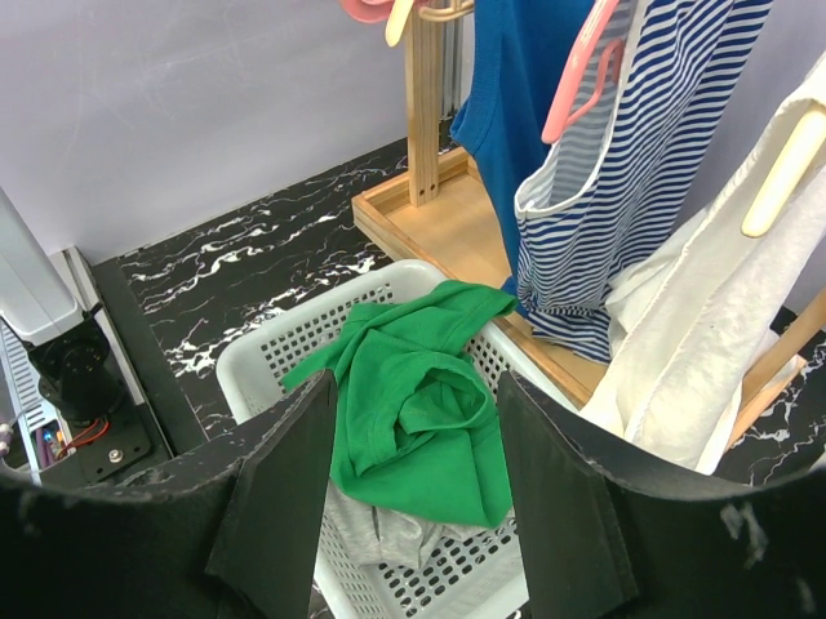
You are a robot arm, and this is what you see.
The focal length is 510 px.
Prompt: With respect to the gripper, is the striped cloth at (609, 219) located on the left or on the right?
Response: Right.

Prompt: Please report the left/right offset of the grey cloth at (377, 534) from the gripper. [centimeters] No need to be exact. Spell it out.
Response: Left four centimetres.

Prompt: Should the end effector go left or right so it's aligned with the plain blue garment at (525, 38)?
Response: Right.

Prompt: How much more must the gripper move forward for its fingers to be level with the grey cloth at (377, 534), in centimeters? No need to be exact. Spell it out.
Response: Six centimetres.

